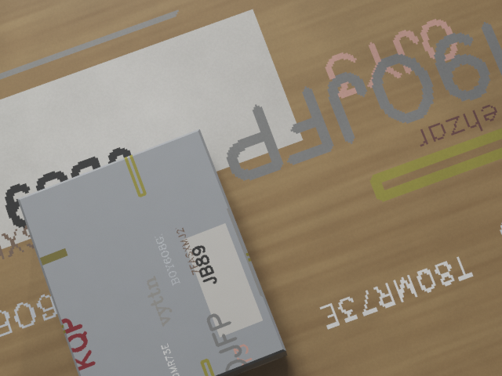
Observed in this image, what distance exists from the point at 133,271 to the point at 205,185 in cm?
3.8

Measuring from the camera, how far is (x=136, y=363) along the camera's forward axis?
37.7cm

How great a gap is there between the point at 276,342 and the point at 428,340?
61 millimetres

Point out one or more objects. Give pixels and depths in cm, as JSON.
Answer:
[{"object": "box", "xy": [151, 268], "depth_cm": 38.3}]

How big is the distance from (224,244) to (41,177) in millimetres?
82

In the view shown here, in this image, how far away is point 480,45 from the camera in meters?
0.42

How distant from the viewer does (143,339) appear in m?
0.38

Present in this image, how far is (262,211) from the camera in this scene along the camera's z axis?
1.360 feet

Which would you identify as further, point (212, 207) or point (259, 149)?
point (259, 149)

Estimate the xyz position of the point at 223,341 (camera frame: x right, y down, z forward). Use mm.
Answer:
(-9, 51, 377)

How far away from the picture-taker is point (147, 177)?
1.278ft

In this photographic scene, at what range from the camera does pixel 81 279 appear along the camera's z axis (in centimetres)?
38.3

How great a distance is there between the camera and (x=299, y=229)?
0.41m

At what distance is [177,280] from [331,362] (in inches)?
2.56

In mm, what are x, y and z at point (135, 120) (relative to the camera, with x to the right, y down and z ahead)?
(-43, -25, 424)

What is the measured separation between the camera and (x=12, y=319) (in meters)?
0.41

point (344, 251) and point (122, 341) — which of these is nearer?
point (122, 341)
